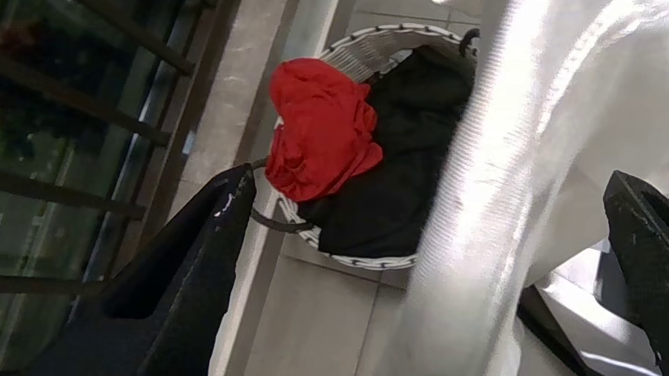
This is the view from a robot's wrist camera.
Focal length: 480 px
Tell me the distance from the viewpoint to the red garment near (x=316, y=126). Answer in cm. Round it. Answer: roughly 66 cm
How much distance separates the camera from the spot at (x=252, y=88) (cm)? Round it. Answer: roughly 83 cm
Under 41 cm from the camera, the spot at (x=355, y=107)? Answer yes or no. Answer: no
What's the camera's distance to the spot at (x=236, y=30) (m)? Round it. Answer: roughly 0.86 m
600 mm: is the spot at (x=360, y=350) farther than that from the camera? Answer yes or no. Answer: yes
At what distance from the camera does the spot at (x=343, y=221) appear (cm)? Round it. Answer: roughly 69 cm
